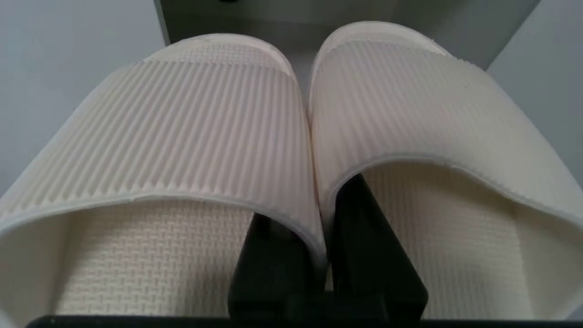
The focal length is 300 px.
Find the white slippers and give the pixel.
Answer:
[182,128]

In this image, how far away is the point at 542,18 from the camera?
0.231m
